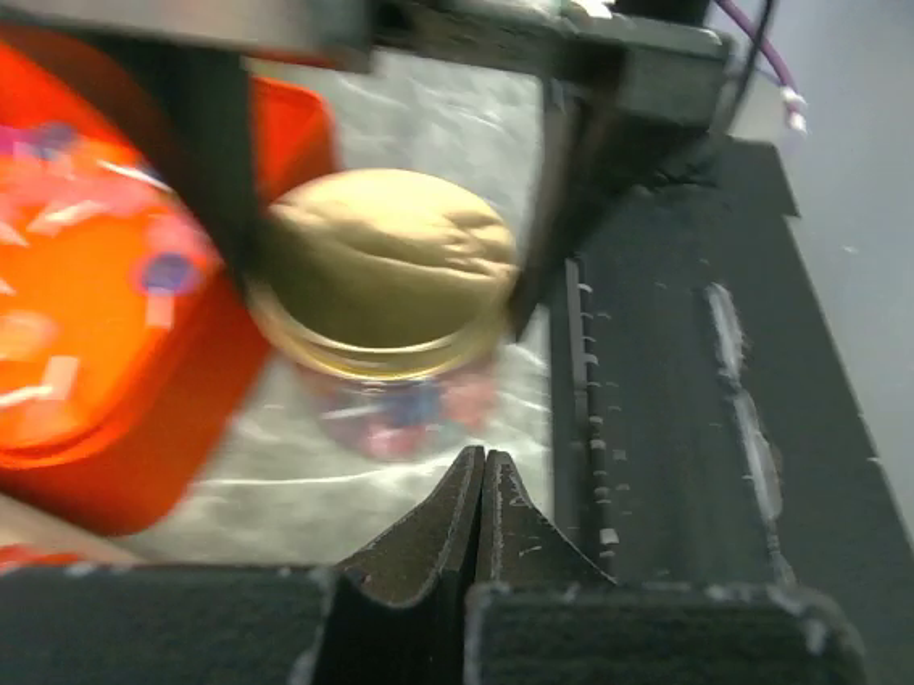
true width of the gold-lidded jar:
8.0 cm
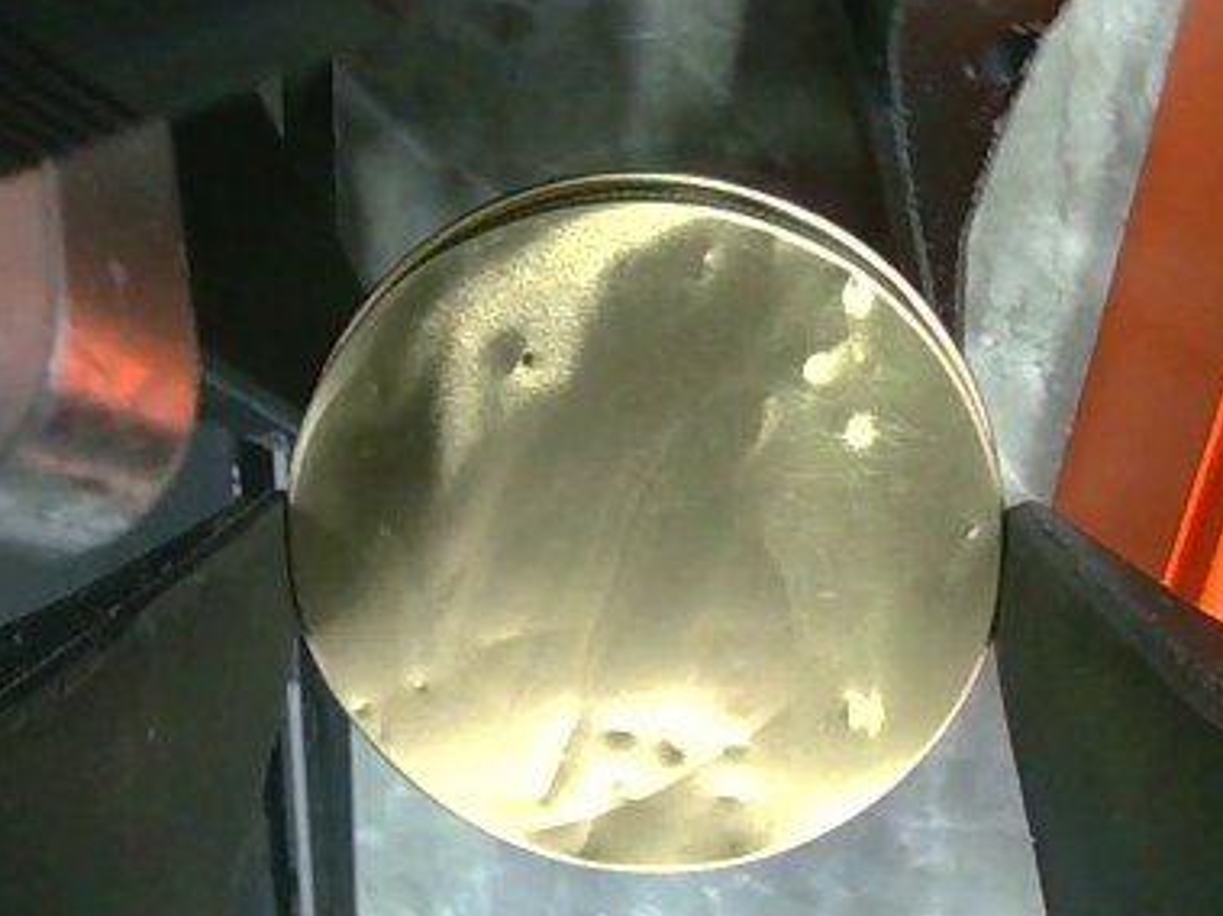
true width of the gold lid:
7.9 cm
